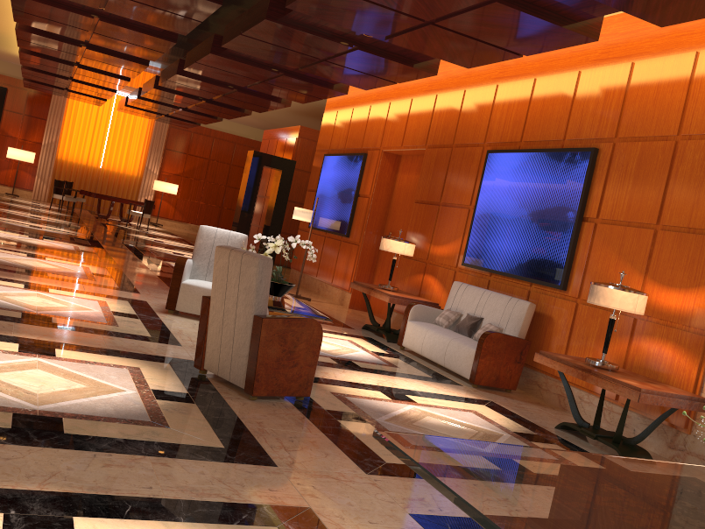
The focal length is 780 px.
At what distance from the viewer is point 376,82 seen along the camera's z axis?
10.5 meters

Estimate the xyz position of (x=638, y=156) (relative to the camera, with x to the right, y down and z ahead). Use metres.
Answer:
(2.65, -1.00, 7.17)

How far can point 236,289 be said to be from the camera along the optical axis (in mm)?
5291

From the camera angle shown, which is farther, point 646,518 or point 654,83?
point 654,83

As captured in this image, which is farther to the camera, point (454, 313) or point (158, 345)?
point (454, 313)

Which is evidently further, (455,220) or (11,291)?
(455,220)

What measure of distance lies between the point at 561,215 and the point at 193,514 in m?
5.77

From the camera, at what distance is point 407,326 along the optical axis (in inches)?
359

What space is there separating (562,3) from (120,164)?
2275cm

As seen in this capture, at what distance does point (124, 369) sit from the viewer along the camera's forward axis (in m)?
5.30

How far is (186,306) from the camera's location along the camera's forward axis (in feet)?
26.5

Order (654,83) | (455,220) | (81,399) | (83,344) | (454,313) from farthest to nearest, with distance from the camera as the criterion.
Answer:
1. (455,220)
2. (454,313)
3. (654,83)
4. (83,344)
5. (81,399)

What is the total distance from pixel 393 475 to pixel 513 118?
5.98 m

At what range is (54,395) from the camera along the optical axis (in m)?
4.34

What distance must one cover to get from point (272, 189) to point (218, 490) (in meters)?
14.3

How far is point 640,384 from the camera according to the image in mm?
5761

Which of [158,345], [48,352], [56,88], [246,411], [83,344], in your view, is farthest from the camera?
[56,88]

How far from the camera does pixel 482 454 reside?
2063 mm

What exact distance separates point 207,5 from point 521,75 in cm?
373

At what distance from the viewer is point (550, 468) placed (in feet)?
6.84

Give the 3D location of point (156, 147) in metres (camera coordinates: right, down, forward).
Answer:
(-6.82, -4.07, 27.01)

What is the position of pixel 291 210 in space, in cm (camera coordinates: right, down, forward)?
(-152, -134, 1924)

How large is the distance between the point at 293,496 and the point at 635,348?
4.21 m
